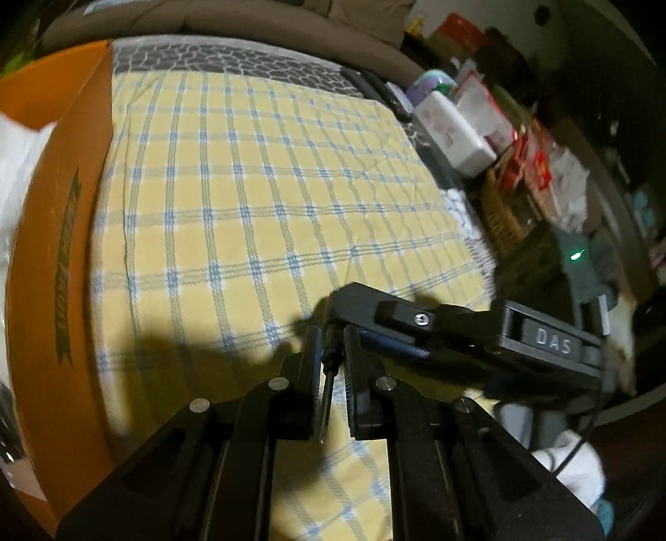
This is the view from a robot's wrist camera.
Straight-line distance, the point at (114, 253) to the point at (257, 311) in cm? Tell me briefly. ~10.4cm
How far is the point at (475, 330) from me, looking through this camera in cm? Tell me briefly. Around 8.6cm.
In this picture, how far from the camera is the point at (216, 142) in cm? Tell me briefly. Roughly 19.8cm from the viewpoint.
